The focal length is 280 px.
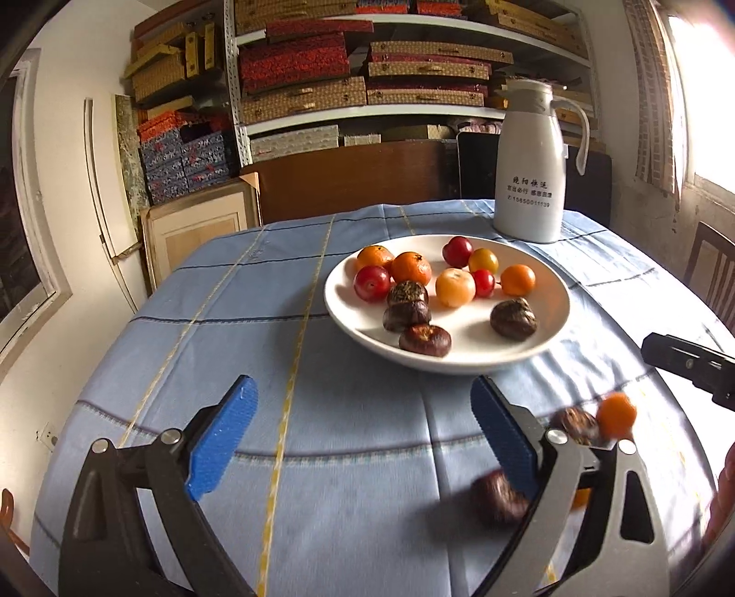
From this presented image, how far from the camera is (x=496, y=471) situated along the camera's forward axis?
5.05 inches

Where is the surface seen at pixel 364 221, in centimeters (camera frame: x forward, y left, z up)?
(57.1, -0.3, 16.9)

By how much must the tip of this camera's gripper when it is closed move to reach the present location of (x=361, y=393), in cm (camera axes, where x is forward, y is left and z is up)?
(8.2, 0.1, -3.6)

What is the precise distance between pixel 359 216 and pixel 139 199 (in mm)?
1281

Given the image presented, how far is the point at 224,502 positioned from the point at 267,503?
0.103ft

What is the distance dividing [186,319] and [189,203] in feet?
3.393

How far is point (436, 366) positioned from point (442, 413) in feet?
0.126

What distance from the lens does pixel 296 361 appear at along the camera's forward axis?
0.249m

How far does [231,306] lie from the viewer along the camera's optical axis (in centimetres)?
33.9

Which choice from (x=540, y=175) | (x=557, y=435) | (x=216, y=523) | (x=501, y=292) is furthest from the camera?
(x=540, y=175)

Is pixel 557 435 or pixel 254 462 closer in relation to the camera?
pixel 557 435

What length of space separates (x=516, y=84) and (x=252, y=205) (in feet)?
3.449

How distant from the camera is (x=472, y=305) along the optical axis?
28.3 cm

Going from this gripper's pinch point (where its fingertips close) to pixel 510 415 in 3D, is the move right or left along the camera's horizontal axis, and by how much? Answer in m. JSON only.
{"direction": "right", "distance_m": 0.049}

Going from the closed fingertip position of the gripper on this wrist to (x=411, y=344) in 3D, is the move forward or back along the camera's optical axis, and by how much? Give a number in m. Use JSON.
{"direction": "forward", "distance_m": 0.073}

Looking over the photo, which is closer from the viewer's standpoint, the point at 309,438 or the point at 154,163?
the point at 309,438

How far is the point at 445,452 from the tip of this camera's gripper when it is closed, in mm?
89

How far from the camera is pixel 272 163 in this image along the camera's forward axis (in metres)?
1.072

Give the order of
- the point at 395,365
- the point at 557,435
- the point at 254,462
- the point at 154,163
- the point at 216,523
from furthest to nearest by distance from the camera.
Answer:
1. the point at 154,163
2. the point at 395,365
3. the point at 254,462
4. the point at 216,523
5. the point at 557,435

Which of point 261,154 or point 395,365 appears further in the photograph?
point 261,154

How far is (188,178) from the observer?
1104 millimetres

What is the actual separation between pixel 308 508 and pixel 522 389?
0.178 metres

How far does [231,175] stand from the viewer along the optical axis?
1131mm

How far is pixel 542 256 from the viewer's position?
0.377 m

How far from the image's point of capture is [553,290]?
25.5 centimetres

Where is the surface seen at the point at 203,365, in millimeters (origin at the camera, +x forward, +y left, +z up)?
(249, 162, -64)

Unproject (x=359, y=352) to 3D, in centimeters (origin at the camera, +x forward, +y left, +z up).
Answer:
(25.1, 0.3, -4.5)
